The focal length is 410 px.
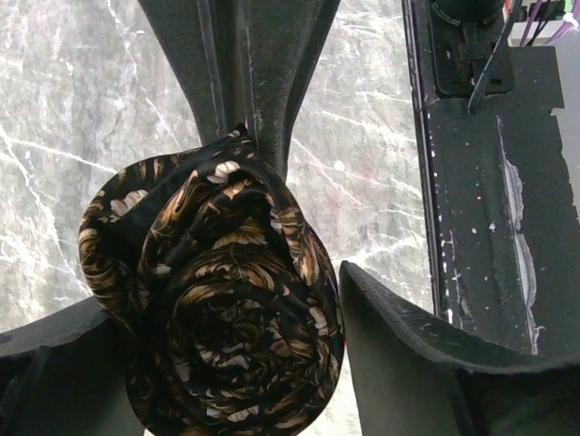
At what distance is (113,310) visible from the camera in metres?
0.093

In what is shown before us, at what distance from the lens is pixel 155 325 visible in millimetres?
102

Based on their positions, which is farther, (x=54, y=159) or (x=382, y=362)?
(x=54, y=159)

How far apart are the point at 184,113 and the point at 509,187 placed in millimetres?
311

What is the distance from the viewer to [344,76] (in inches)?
15.96

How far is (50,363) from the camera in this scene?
0.217 ft

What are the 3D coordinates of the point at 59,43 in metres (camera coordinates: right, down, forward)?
(-0.255, -0.193, 0.437)

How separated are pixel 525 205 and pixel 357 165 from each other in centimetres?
14.8

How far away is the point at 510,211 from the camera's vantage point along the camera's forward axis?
1.174ft

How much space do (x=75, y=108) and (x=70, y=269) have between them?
170 millimetres

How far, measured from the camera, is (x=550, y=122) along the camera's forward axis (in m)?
0.376

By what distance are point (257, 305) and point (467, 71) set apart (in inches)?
14.70

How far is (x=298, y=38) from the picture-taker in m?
0.087

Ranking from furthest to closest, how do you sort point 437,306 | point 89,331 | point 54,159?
point 54,159, point 437,306, point 89,331

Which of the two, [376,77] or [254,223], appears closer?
[254,223]

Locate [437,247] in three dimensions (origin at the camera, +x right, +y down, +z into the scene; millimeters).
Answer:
(127, 25, 355)

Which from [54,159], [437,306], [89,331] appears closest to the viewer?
[89,331]

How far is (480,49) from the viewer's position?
39.1 centimetres

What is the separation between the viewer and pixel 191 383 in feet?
0.344

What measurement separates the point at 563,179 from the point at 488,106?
9.1 cm

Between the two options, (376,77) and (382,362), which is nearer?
(382,362)

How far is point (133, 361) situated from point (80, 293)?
303mm

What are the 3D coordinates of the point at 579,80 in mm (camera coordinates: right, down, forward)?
(269, -128, 386)
